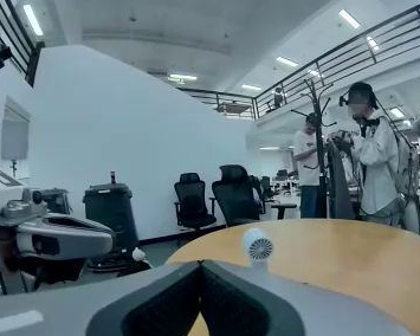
the spot at (229, 120) range from camera (metres) ... 3.40
dist the fan at (258, 247) to the spot at (138, 95) (metres) ... 2.92
depth to the fan at (258, 247) (metres) ... 0.34
more remote of the spot at (322, 67) and the spot at (215, 33) ... spot at (215, 33)
shallower of the spot at (188, 118) and the spot at (284, 70) ... spot at (188, 118)
farther object (the spot at (192, 56) | the spot at (138, 95)) ... spot at (192, 56)
the spot at (192, 56) → the spot at (229, 120) length (metres) ... 3.42
